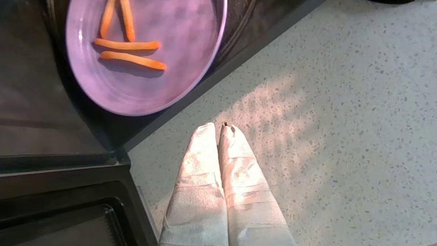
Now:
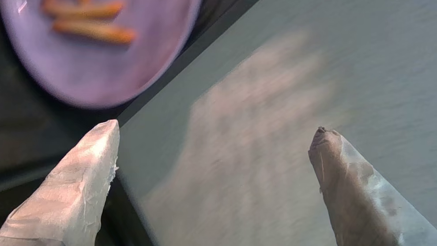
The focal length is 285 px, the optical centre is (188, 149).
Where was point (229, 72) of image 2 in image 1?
[234, 103]
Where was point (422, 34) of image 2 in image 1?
[375, 84]
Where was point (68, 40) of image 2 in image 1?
[112, 67]
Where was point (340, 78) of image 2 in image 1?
[318, 111]
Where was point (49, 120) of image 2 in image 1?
[85, 127]
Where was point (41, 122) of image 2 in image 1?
[79, 127]
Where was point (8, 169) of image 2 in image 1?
[51, 157]
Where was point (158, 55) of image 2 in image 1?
[184, 80]
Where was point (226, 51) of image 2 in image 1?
[233, 87]
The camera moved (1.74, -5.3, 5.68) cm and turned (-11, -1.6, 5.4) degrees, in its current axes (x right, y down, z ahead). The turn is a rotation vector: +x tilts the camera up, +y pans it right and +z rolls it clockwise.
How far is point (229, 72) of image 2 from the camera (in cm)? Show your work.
In image 1: (234, 103)
Lens distortion: small
With the camera's turn undone = (234, 103) rotated by (11, 1.6, -5.4) degrees = (237, 39)
Parallax in y = 39 - 72 = -33 px
Pixels from centre = 39 - 149 = -110 px
Depth = (focal length * move down - pixels from centre * move ahead) / parallax = (285 * (-5.3) - (-110) * 5.68) / (-33) = (-1510.5 - (-624.8)) / (-33) = -885.7 / (-33) = 26.8 cm
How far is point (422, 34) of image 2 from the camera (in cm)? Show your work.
In image 1: (375, 84)
Lens distortion: small
With the camera's turn undone = (375, 84) rotated by (11, 1.6, -5.4) degrees = (391, 1)
Parallax in y = 1 - 34 = -33 px
Pixels from centre = 1 - 149 = -148 px
Depth = (focal length * move down - pixels from centre * move ahead) / parallax = (285 * (-5.3) - (-148) * 5.68) / (-33) = (-1510.5 - (-840.64)) / (-33) = -669.86 / (-33) = 20.3 cm
